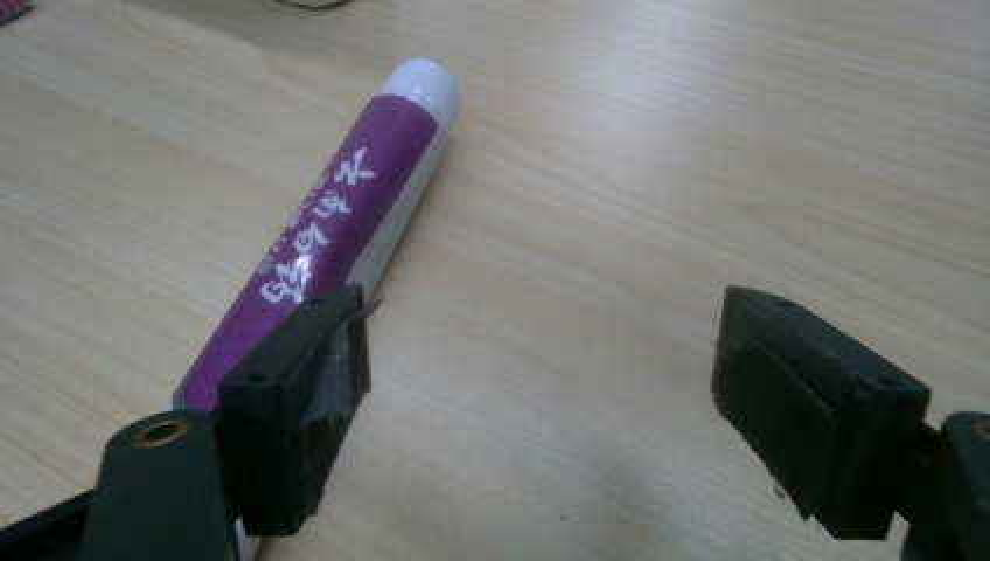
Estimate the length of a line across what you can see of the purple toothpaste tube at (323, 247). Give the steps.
True span ~ 3.0 cm
Endpoints: (287, 222), (376, 283)
Span in pixels = sqrt((376 - 287)**2 + (283 - 222)**2) = 108 px
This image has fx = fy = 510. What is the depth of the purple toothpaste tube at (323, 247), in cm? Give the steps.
Distance = focal length * true span / span in pixels = 510 * 3.0 / 108 = 14.2 cm
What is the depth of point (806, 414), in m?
0.072
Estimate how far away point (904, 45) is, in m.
0.245
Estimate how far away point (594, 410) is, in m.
0.141
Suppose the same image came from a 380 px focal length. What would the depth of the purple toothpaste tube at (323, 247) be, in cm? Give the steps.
Distance = focal length * true span / span in pixels = 380 * 3.0 / 108 = 10.6 cm
